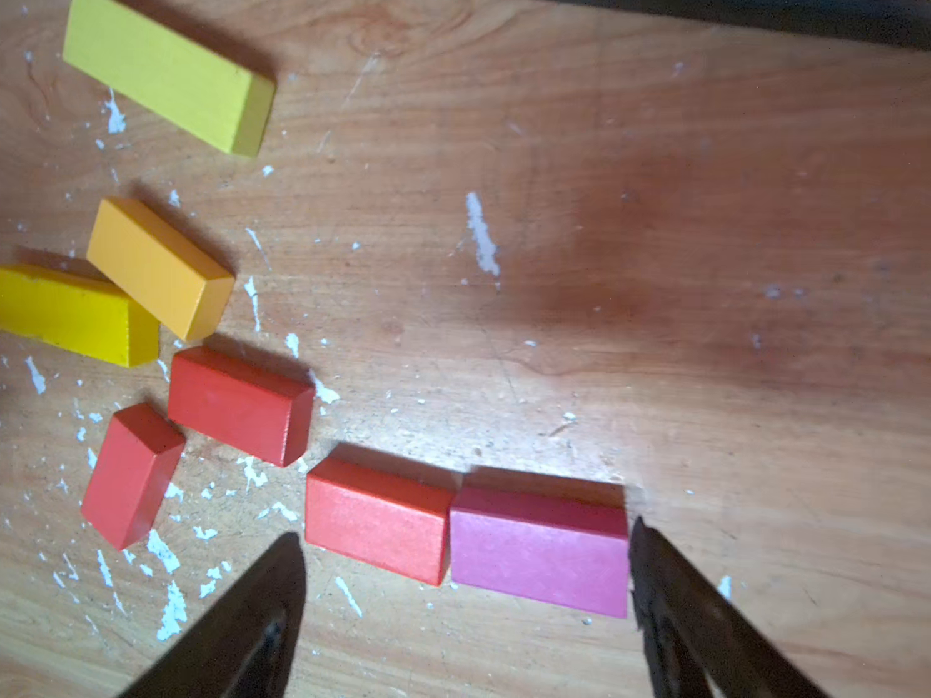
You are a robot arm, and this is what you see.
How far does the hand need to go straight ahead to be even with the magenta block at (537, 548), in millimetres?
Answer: 32 millimetres.
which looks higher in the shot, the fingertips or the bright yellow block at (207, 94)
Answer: The bright yellow block at (207, 94).
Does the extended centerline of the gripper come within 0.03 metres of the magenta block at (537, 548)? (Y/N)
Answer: N.
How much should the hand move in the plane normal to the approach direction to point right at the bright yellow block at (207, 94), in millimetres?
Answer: Left by 98 millimetres and up by 86 millimetres.
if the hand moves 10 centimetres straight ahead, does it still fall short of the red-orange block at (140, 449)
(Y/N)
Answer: N.
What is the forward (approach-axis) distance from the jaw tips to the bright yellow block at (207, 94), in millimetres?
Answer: 109 millimetres.
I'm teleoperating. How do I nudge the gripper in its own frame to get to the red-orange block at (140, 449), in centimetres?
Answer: Left by 14.8 centimetres, down by 4.7 centimetres and forward by 8.0 centimetres.
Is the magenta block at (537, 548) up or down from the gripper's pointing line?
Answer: Down.
